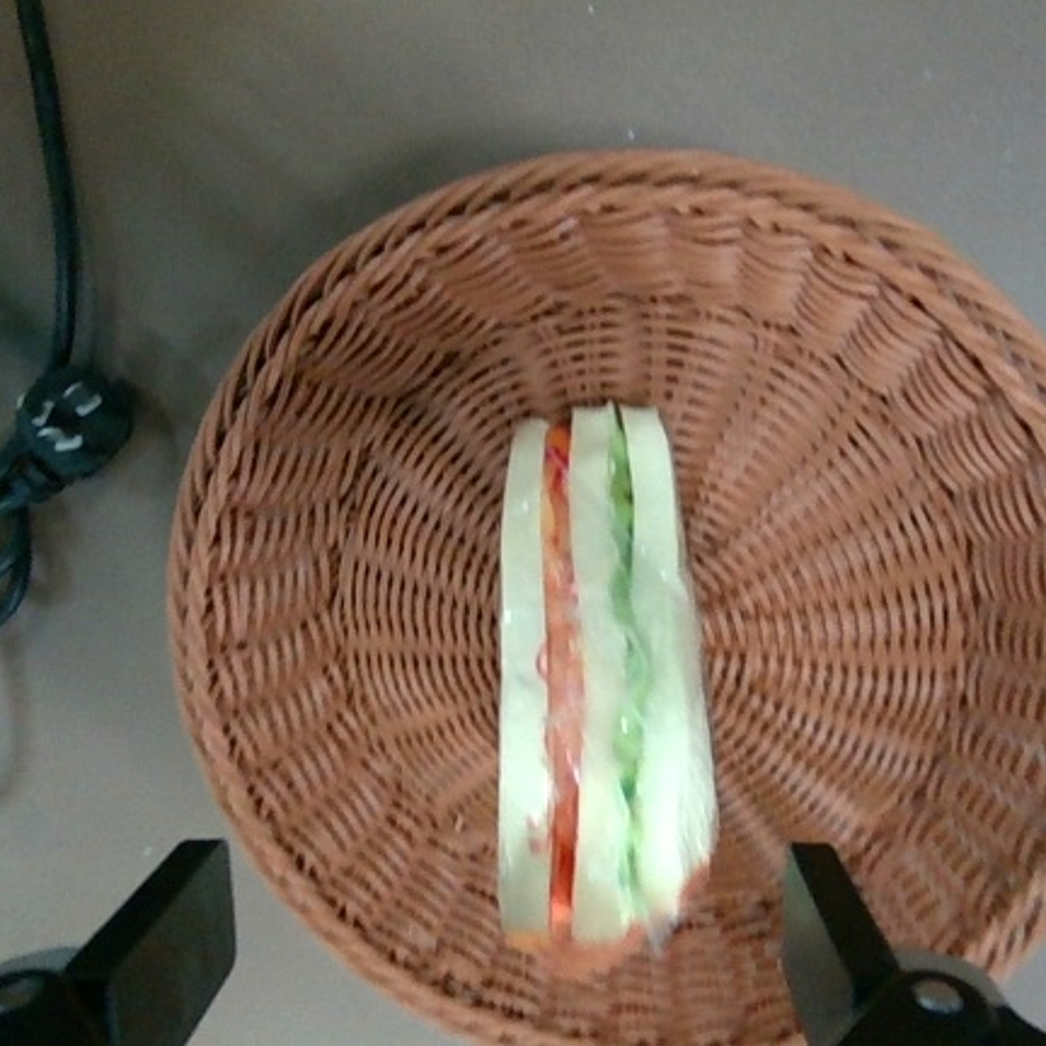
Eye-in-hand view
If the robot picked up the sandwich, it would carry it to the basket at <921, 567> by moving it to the right in the frame.
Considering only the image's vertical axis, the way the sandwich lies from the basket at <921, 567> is down.
